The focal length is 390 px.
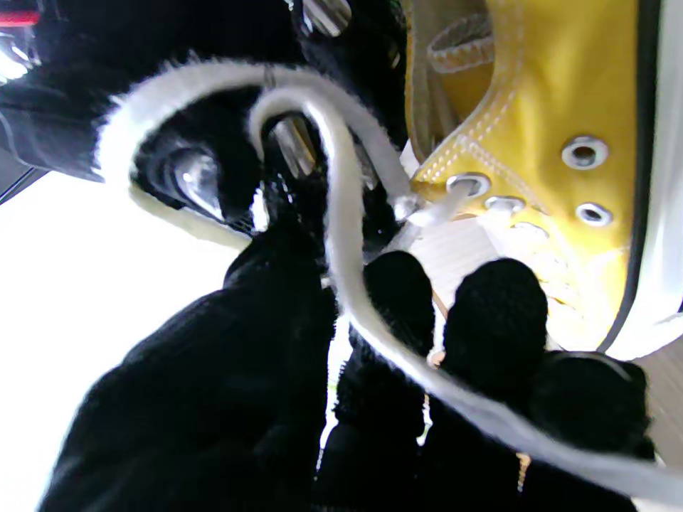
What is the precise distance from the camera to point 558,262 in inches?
4.70

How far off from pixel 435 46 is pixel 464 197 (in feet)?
0.125

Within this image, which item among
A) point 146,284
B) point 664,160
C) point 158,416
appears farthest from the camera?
point 146,284

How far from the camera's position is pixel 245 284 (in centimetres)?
7.7

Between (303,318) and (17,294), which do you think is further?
(17,294)

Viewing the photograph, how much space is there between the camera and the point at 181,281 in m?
0.615

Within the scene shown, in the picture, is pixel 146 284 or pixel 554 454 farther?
pixel 146 284

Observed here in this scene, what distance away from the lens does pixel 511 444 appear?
0.077 metres

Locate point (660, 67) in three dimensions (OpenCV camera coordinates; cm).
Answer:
(5.9, -3.5, 6.9)

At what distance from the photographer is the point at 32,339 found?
708 millimetres

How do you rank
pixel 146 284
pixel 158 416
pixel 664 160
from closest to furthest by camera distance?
pixel 158 416 → pixel 664 160 → pixel 146 284

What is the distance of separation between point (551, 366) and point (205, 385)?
66mm

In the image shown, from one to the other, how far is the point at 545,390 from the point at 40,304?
2.919ft

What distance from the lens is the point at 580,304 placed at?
0.435 feet

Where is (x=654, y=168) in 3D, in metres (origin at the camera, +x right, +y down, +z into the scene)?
(0.072, -0.020, 0.085)

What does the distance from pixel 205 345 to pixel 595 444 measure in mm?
73

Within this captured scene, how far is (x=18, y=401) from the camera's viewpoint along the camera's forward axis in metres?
0.658

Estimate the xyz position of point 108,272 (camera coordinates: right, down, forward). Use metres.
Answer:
(-0.401, 0.029, 0.695)

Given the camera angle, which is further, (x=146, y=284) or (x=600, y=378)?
(x=146, y=284)

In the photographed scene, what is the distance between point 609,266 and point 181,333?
117 mm

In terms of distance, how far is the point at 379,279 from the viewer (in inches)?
3.91

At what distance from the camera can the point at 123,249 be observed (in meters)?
0.704
